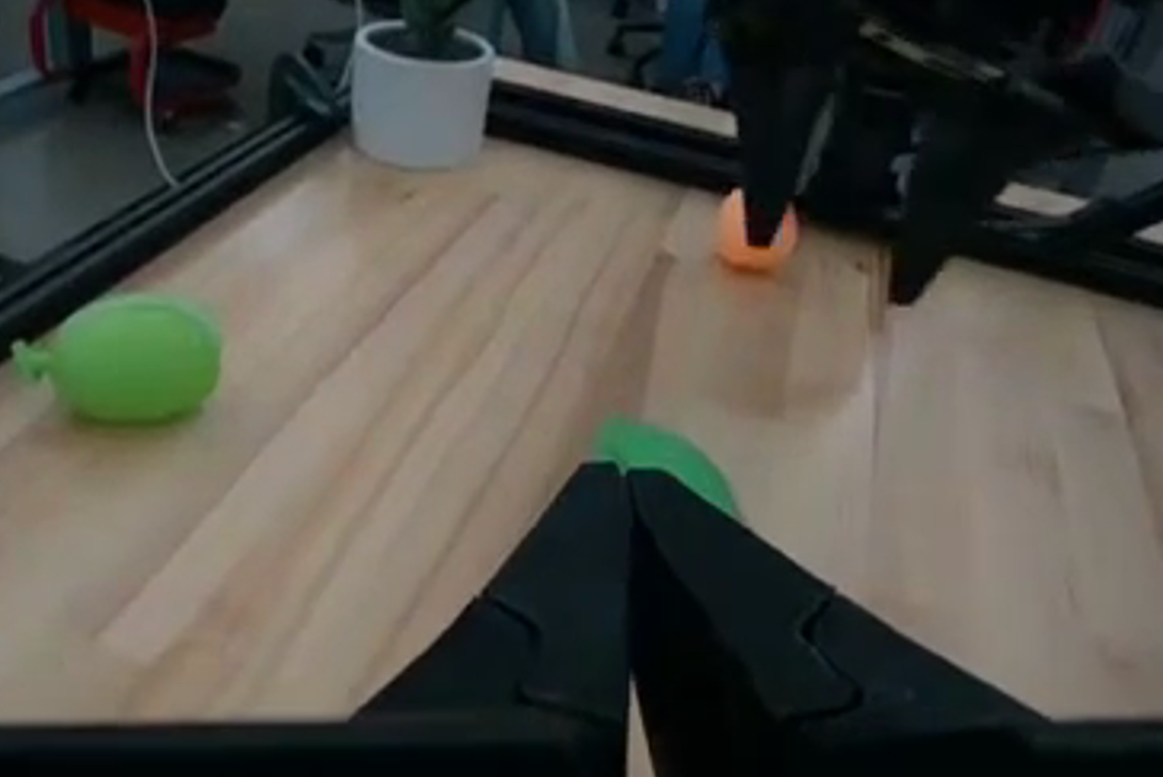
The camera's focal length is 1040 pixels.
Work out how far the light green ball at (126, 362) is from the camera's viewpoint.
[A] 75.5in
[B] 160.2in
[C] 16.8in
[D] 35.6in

C

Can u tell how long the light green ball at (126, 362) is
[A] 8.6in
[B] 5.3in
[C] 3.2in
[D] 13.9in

C

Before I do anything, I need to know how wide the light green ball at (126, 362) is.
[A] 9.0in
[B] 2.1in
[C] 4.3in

B

